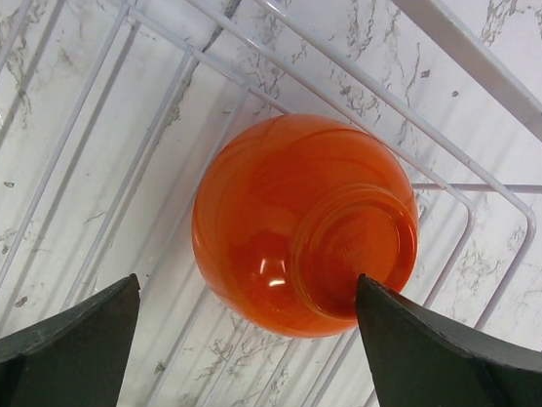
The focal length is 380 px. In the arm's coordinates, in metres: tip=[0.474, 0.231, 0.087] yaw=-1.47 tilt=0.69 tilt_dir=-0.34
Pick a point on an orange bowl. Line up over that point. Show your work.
Orange bowl: pixel (305, 208)
Spot straight below the gripper: (244, 286)
Error right in the image ≈ 0.021 m
Error up in the image ≈ 0.031 m
Image right, in the arm's axes = (cos(yaw), sin(yaw)) = (cos(-1.47), sin(-1.47)) = (0.101, -0.995)
Image up, in the arm's axes = (-sin(yaw), cos(yaw)) = (0.995, 0.101)
Move = error right * image right + error up * image up = 0.021 * (0.101, -0.995) + 0.031 * (0.995, 0.101) = (0.033, -0.018) m
Target = tip + move = (0.474, 0.231) + (0.033, -0.018) = (0.507, 0.213) m
Distance to move = sqrt(0.033^2 + (-0.018)^2) = 0.038 m
Lined up already (within 0.02 m)? 0.038 >= 0.02, so no
